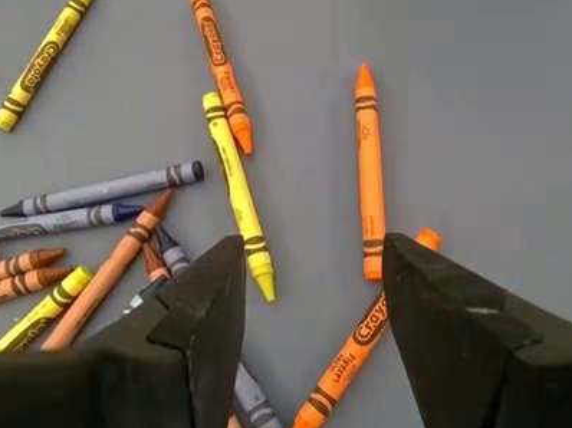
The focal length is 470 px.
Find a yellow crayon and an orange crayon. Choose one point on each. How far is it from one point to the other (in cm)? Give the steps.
Yellow crayon: at (220, 131), depth ≈ 19.7 cm
Orange crayon: at (220, 65), depth ≈ 20.8 cm
Difference in the image plane ≈ 3.1 cm
Depth difference = 20.8 - 19.7 = 1.1 cm
Straight-line distance = √(difference in the image plane² + depth difference²) = √(3.1² + 1.1²) = 3.3 cm
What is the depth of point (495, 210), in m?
0.18
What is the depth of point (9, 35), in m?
0.24
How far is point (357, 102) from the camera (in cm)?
19.3
